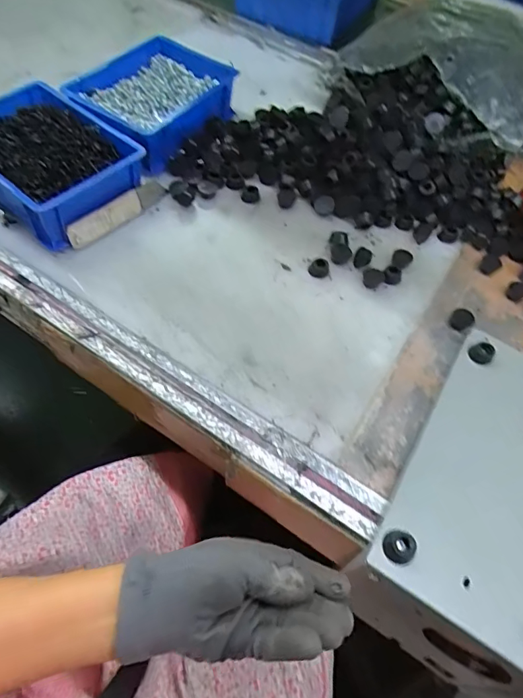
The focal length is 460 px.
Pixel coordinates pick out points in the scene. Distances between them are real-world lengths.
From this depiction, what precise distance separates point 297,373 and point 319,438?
0.070 m

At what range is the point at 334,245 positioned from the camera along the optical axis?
0.547 meters

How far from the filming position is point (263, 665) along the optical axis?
415 millimetres

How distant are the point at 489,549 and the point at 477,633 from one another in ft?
0.206

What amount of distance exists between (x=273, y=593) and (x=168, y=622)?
2.90 inches

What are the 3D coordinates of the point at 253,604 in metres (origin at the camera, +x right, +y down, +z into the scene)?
(-0.006, 0.186, 0.340)

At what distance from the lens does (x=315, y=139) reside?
0.600 meters

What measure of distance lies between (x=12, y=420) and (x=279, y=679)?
43.91 inches

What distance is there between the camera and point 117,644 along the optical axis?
29.3 cm

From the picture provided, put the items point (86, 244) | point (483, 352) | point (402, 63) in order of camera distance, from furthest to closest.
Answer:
point (402, 63) → point (86, 244) → point (483, 352)

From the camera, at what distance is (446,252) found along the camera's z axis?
0.571 m

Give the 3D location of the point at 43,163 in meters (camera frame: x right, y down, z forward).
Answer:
(-0.233, -0.198, 0.486)

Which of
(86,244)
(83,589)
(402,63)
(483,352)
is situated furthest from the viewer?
(402,63)

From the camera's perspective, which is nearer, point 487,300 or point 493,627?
point 493,627

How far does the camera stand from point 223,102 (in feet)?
2.138

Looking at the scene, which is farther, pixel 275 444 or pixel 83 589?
pixel 275 444

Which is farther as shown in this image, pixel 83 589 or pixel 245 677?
pixel 245 677

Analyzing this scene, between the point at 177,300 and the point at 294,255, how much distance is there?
0.493 feet

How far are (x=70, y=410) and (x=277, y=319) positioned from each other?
3.182 ft

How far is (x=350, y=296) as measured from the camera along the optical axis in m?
0.522

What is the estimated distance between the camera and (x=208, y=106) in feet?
2.064

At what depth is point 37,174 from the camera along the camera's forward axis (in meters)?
0.476

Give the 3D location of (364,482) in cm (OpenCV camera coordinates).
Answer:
(9.0, 11.6, 40.7)
